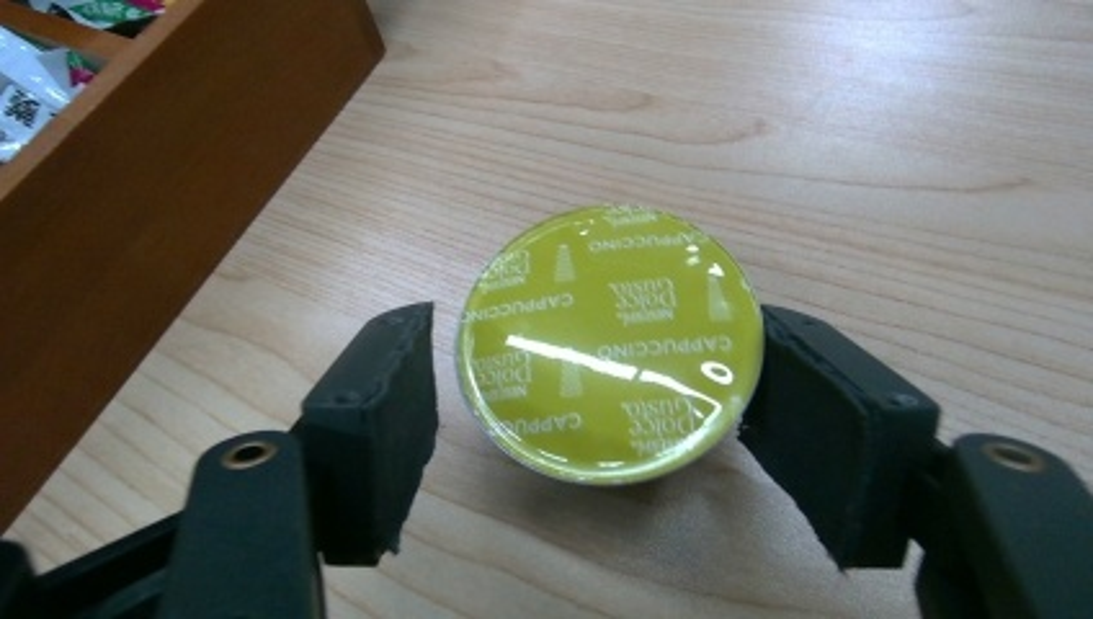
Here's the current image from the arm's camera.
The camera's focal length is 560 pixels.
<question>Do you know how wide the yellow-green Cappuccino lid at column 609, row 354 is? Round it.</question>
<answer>4 centimetres, roughly.</answer>
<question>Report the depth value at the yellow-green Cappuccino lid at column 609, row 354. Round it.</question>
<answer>Somewhere near 8 centimetres.</answer>
